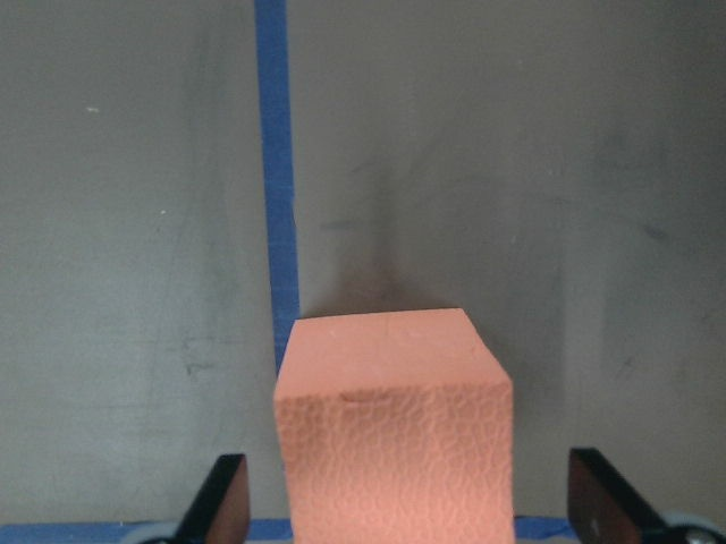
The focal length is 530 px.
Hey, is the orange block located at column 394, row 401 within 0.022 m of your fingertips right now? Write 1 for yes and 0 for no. 0
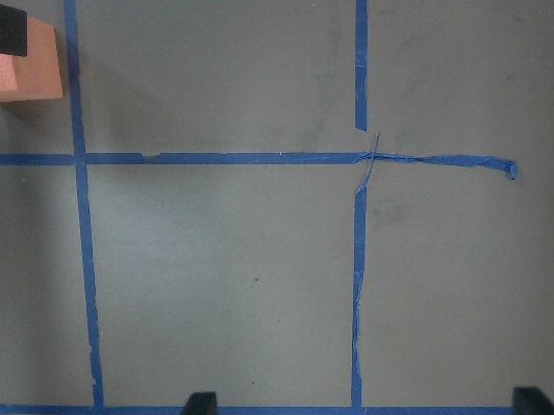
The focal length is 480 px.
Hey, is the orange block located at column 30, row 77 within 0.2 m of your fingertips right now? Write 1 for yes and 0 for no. 0
